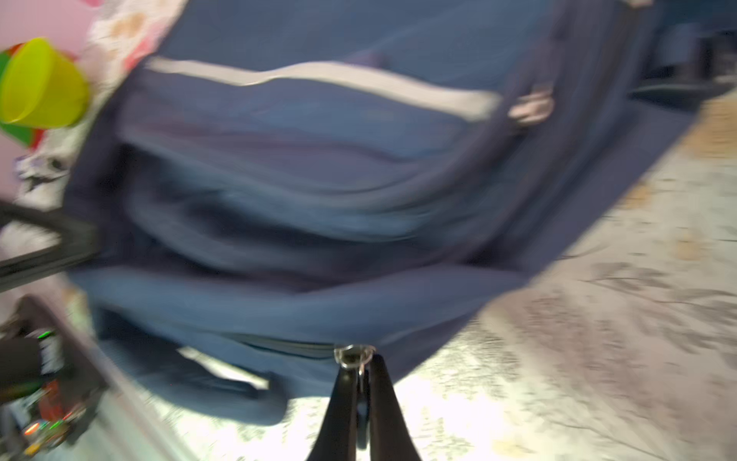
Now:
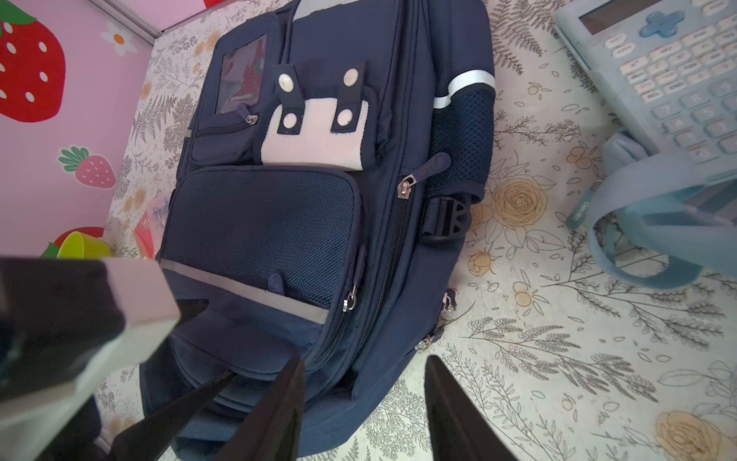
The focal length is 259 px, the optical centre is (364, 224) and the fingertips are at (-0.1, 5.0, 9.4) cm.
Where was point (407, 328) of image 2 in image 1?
[578, 219]
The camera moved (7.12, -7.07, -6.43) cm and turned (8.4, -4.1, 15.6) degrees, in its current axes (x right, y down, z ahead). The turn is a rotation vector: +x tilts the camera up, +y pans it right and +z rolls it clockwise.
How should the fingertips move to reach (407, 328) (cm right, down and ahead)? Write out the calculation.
Match in image 1: (578, 219)
Lens distortion: small
With the camera's turn undone = (578, 219) rotated by (-8.4, 4.1, -15.6) degrees = (604, 194)
Disparity in x = 604 - 407 = 197 px
Pixels from centre = 604 - 364 = 240 px
Depth = (focal length × move right - pixels from centre × move ahead) / disparity = (259 × 7.12 - 240 × (-6.43)) / 197 = (1844.08 - (-1543.2)) / 197 = 3387.28 / 197 = 17.2 cm
Right of the camera ≈ 2.9 cm
Down from the camera ≈ 6.5 cm
Offset = (right, down, depth) - fingertips = (2.9, 6.5, 17.2) - (-0.1, 5.0, 9.4) = (3.0, 1.5, 7.8) cm
Is that point where the fingertips would close? no
